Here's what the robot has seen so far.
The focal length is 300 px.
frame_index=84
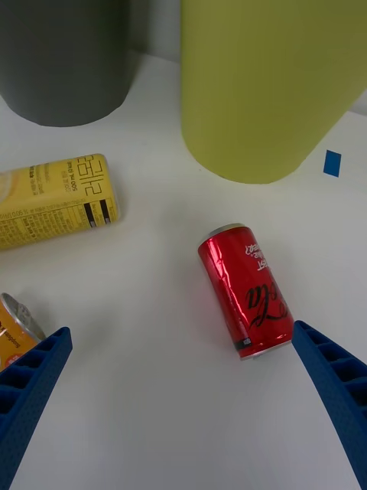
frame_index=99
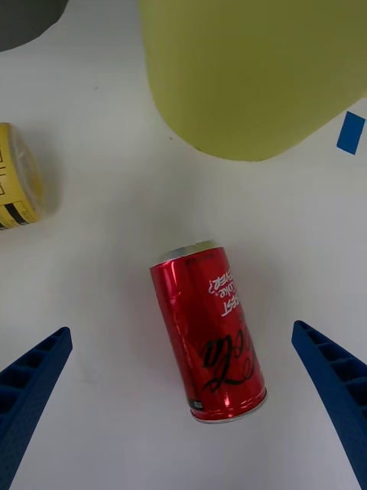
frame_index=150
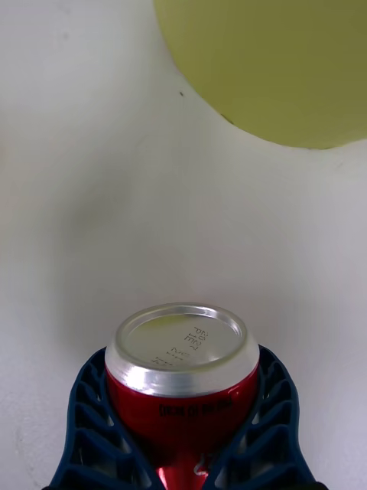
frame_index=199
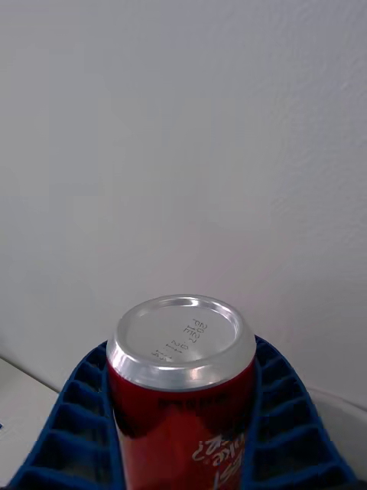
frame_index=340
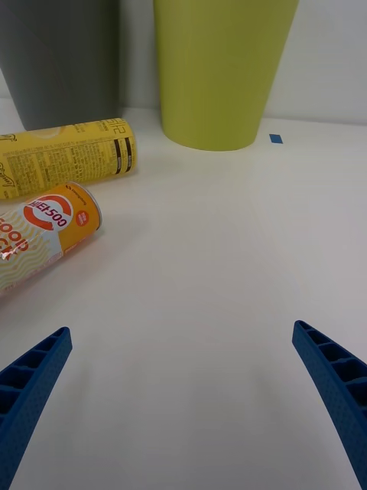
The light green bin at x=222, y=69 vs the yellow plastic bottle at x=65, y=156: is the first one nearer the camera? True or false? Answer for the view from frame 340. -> false
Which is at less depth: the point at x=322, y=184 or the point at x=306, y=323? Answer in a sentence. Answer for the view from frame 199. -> Out of the point at x=322, y=184 and the point at x=306, y=323, closest to the camera is the point at x=322, y=184.
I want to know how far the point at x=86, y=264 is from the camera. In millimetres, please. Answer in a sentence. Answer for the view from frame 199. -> Looking through the camera, the point at x=86, y=264 is about 291mm away.
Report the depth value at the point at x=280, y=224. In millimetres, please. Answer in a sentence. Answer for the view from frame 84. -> The distance from the camera to the point at x=280, y=224 is 319mm.
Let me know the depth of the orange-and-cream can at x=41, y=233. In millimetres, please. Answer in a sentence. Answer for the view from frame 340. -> Measured from the camera, the orange-and-cream can at x=41, y=233 is 225mm away.
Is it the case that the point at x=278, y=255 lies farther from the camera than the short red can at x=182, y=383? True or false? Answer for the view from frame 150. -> true
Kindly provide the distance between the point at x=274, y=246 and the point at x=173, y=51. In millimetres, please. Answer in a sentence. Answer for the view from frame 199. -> A string stretched from the point at x=274, y=246 to the point at x=173, y=51 would measure 122mm.
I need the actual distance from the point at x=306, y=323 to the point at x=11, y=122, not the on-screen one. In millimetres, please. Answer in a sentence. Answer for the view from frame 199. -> The vector from the point at x=306, y=323 to the point at x=11, y=122 has a length of 285mm.
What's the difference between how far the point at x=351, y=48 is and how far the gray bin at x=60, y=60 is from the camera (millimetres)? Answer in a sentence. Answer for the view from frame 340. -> Behind the gray bin at x=60, y=60, at a greater camera distance, sits the point at x=351, y=48, by 120mm.
